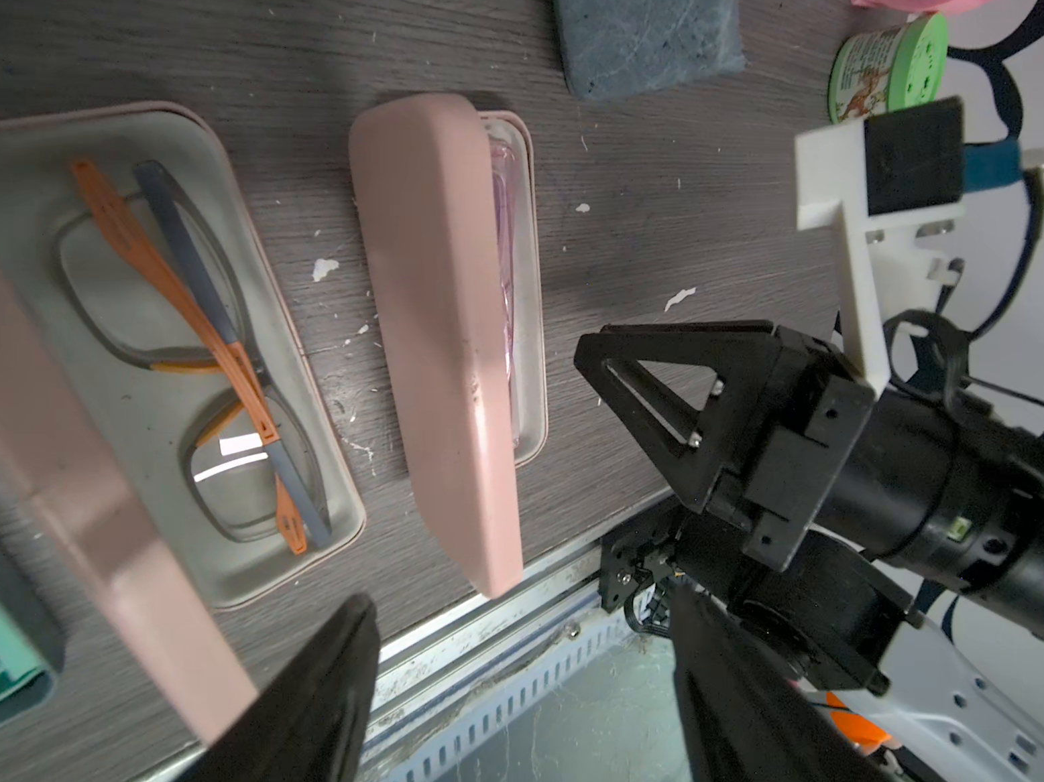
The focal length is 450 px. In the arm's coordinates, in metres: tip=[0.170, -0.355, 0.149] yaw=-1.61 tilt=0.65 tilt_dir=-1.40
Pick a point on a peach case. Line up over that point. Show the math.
Peach case: at (2, 182)
Spot straight below the gripper: (332, 410)
Error right in the image ~ -0.076 m
Error up in the image ~ 0.085 m
Image right, in the arm's axes = (cos(yaw), sin(yaw)) = (cos(-1.61), sin(-1.61)) = (-0.039, -0.999)
Image up, in the arm's axes = (-sin(yaw), cos(yaw)) = (0.999, -0.039)
Move = error right * image right + error up * image up = -0.076 * (-0.039, -0.999) + 0.085 * (0.999, -0.039) = (0.088, 0.073) m
Goal = tip + move = (0.170, -0.355) + (0.088, 0.073) = (0.258, -0.282) m
Distance to move = sqrt(0.088**2 + 0.073**2) = 0.114 m
Lined up before moving (within 0.02 m)? 0.114 >= 0.02, so no
